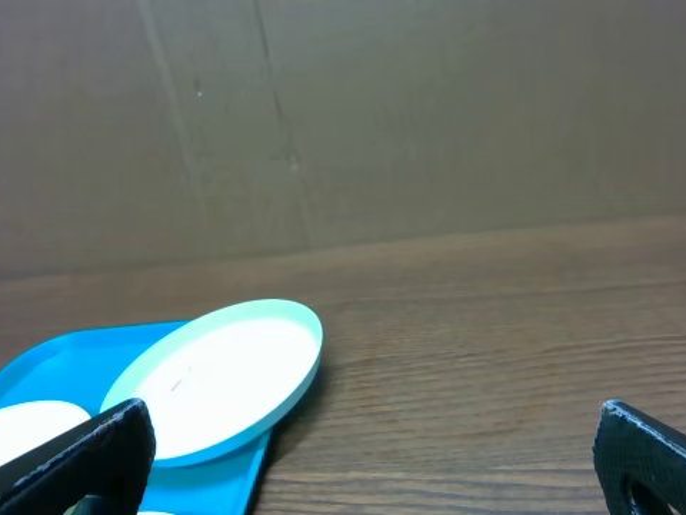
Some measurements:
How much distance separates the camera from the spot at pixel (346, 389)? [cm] about 38.2 cm
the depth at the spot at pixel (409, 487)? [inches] about 11.4 in
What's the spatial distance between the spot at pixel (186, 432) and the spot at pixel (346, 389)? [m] about 0.126 m
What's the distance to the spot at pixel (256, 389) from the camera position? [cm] about 38.9 cm
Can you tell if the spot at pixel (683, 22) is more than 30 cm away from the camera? yes
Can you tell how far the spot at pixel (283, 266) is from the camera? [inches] about 24.5 in
